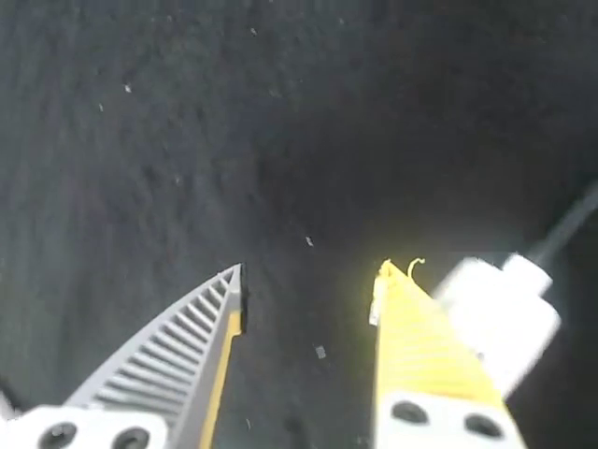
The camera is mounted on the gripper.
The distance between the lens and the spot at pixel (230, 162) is 142 mm.
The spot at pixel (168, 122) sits 141 mm from the camera.
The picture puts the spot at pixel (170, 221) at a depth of 146 mm.
